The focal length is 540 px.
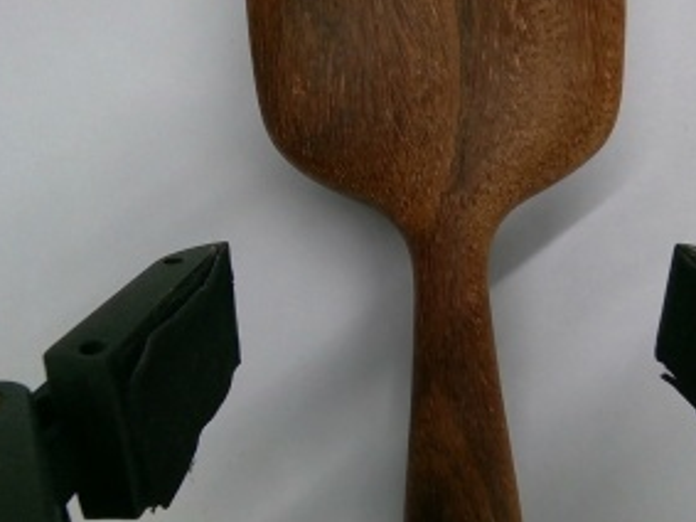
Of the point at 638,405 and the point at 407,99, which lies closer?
the point at 407,99

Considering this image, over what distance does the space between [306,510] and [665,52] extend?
16.4cm

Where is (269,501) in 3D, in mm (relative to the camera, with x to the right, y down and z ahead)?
(-21, 65, 146)

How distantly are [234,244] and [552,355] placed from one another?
0.093 meters

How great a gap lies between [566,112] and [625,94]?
5.0 centimetres

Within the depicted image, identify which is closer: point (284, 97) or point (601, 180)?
point (284, 97)

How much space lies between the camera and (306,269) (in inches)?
5.87

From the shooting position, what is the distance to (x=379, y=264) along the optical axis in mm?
148

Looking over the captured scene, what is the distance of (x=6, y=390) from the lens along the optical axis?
2.78 inches

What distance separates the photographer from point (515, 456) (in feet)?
0.464

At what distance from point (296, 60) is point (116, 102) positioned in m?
0.067

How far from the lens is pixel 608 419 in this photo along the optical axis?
140 millimetres

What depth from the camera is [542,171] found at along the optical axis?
0.113m

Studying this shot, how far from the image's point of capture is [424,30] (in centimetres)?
10.7

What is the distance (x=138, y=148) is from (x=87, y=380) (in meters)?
0.102

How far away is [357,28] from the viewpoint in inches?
4.30

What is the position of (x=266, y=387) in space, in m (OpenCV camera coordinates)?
(-0.022, 0.034, 0.148)

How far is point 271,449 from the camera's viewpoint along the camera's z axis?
14.7cm

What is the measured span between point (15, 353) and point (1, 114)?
2.56 inches

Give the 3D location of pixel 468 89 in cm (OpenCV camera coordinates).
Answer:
(2.5, -3.5, 10.8)

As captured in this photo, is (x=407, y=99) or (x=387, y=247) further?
(x=387, y=247)
